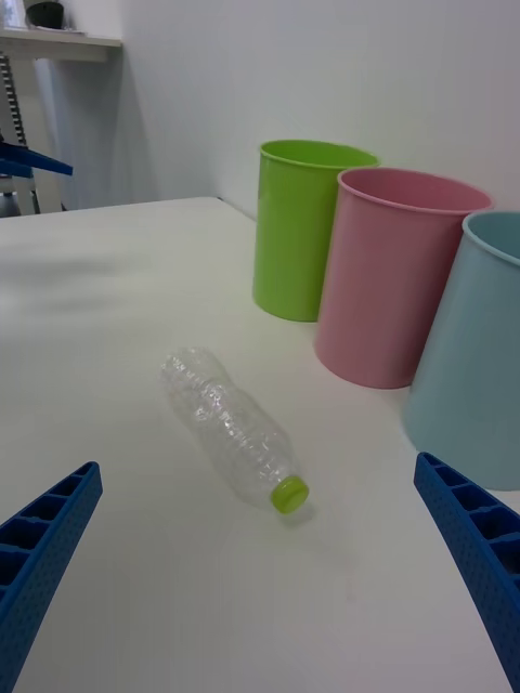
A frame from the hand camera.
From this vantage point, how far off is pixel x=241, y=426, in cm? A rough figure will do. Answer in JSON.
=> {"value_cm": 39}
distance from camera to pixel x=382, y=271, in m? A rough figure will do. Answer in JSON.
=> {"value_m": 0.44}
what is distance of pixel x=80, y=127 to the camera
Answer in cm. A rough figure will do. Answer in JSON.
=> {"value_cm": 211}
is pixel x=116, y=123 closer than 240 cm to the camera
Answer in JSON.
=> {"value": true}
